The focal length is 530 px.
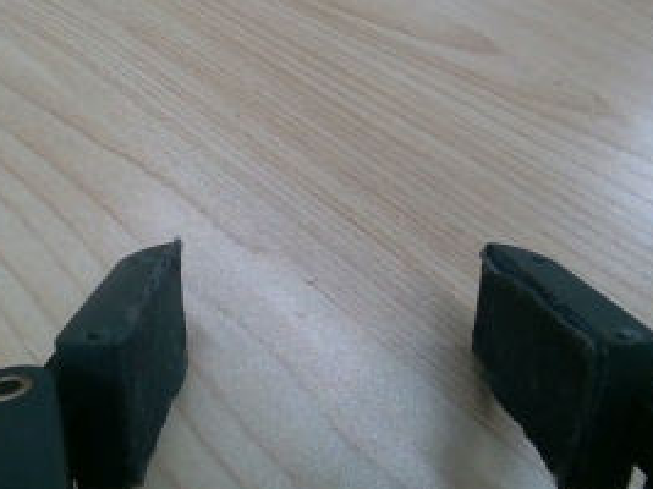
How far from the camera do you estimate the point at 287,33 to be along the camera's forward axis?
0.158 metres

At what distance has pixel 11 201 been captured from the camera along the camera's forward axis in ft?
0.398

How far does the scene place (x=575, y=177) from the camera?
0.441 feet

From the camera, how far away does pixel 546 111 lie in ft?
0.479

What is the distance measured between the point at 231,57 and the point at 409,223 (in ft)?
0.238

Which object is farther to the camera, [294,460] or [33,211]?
[33,211]

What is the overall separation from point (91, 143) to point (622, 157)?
0.134 meters

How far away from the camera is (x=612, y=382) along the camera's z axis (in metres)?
0.066

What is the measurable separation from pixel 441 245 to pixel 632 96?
7.6 cm

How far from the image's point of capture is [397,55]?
0.155 metres

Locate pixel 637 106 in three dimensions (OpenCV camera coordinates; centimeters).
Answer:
(8.3, -3.7, 14.9)

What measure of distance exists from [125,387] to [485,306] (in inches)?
2.30

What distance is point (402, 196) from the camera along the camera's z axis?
0.129 m

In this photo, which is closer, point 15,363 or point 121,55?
point 15,363

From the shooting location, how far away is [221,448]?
0.315ft

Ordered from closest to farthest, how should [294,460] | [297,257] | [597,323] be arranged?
[597,323] → [294,460] → [297,257]

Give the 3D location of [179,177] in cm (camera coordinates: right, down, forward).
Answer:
(-3.6, -1.6, 12.8)

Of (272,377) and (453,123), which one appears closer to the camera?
(272,377)

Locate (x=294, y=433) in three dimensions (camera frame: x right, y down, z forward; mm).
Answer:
(-6, 35, 98)

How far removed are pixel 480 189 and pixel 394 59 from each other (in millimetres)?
49

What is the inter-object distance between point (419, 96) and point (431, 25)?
0.031m

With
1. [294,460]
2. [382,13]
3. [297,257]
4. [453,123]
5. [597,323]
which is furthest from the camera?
[382,13]

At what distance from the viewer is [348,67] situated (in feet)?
0.497
